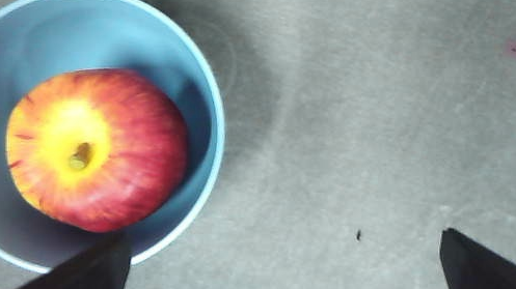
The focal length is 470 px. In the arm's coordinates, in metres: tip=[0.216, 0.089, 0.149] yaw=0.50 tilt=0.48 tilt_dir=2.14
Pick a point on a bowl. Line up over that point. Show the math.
Bowl: at (169, 62)
Spot straight below the gripper: (294, 214)
Offset right in the image ≈ -0.064 m
Offset up in the image ≈ 0.077 m
Image right, in the arm's axes = (cos(yaw), sin(yaw)) = (cos(0.50), sin(0.50)) = (0.878, 0.479)
Image up, in the arm's axes = (-sin(yaw), cos(yaw)) = (-0.479, 0.878)
Move = offset right × image right + offset up × image up = -0.064 × (0.878, 0.479) + 0.077 × (-0.479, 0.878) = (-0.093, 0.037) m
Target = tip + move = (0.216, 0.089) + (-0.093, 0.037) = (0.123, 0.126) m
Length of the move = √((-0.093)² + 0.037²) = 0.100 m
Already lined up (within 0.02 m)? 0.100 ≥ 0.02, so no
